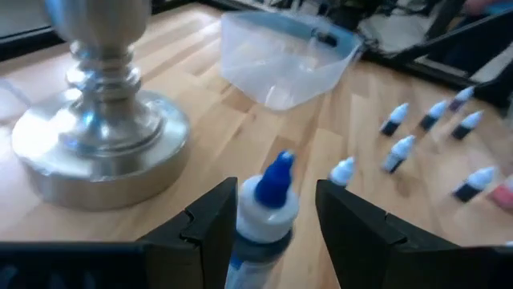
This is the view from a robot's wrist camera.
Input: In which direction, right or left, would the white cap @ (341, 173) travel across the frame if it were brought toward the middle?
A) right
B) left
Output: B) left
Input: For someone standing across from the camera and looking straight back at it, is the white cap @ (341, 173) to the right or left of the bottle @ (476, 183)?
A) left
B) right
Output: B) right
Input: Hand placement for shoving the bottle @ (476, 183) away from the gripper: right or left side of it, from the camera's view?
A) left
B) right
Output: A) left
